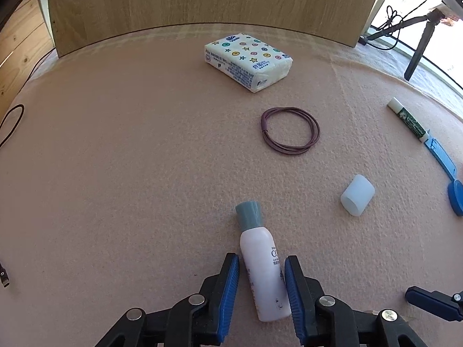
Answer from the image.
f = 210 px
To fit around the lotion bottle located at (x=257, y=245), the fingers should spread 20 mm.
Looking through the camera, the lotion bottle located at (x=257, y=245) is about 123 mm away.
